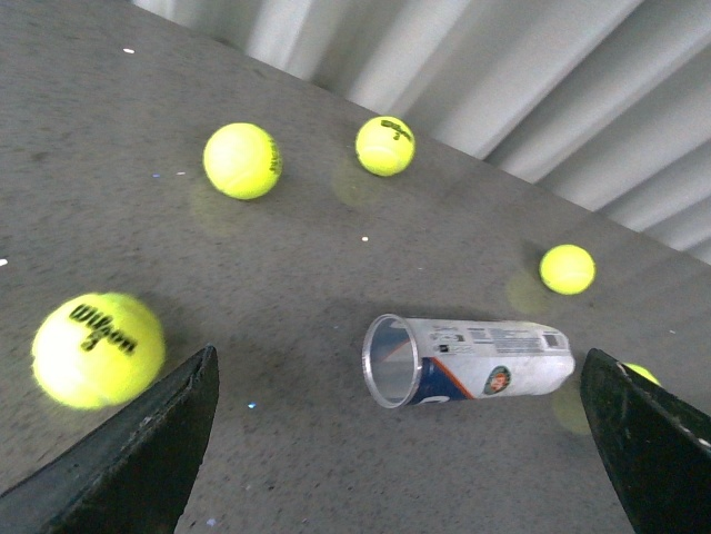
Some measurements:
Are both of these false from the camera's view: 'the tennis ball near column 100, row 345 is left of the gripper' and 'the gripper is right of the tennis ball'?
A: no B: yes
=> A
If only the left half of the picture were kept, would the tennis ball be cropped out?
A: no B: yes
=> A
